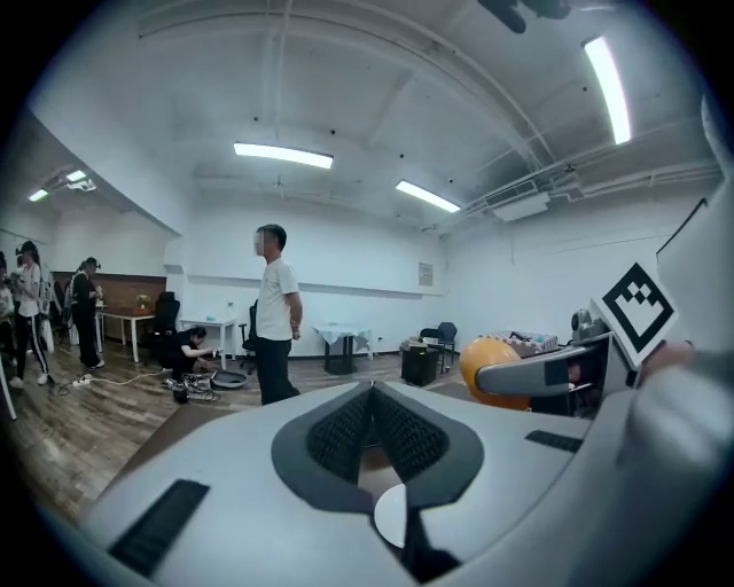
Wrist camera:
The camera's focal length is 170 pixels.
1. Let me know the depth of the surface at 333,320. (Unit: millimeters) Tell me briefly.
From the lens, the surface at 333,320 is about 3584 millimeters away.
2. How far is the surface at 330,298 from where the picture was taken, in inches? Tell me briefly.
The estimated depth of the surface at 330,298 from the camera is 141.0 inches.
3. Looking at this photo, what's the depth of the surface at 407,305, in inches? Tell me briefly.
From where the picture was taken, the surface at 407,305 is about 168.2 inches away.
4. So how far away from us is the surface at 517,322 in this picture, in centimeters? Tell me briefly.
Seen from the camera, the surface at 517,322 lies at a depth of 281.4 centimeters.
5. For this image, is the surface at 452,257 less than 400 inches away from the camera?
Yes
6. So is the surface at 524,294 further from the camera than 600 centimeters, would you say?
No
